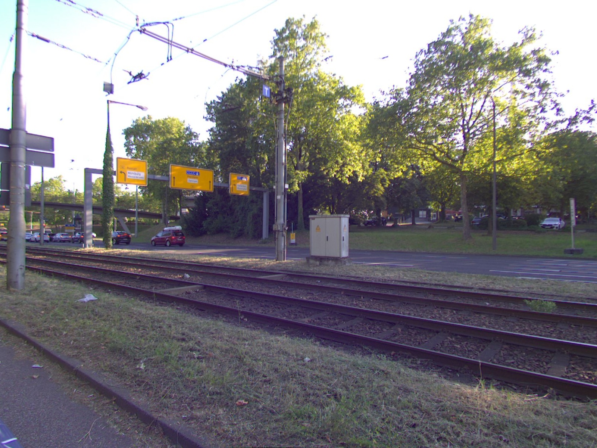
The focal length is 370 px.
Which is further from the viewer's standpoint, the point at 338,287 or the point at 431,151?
the point at 431,151

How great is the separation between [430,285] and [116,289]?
800cm

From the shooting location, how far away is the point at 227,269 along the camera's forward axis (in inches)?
541

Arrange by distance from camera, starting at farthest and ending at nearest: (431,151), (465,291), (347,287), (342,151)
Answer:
(342,151)
(431,151)
(347,287)
(465,291)

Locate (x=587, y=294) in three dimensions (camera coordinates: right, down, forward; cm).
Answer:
(605, 144, 825)

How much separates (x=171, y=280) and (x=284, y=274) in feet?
11.6

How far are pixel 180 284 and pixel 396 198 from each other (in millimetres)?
48091

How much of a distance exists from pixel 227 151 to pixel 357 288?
36117 millimetres

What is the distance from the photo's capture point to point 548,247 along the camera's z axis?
84.5 ft

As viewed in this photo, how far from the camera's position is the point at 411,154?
32487mm

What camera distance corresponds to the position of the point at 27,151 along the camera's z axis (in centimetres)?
828

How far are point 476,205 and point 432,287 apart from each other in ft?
101

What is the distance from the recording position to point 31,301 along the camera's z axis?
6517mm

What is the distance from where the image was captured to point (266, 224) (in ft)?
131

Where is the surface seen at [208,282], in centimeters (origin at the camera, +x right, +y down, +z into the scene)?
(-273, 171, 1104)

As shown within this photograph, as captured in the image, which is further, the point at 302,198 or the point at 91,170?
the point at 302,198

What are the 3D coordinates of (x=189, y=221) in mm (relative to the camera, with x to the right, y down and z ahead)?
(-14603, -300, 48782)

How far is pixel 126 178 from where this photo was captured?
2820 cm

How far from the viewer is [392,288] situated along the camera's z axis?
9789 mm

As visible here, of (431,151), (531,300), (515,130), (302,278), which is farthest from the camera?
(431,151)

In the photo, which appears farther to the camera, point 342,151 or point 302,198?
point 302,198

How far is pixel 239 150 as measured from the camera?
44.9 m

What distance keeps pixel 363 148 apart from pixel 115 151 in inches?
800
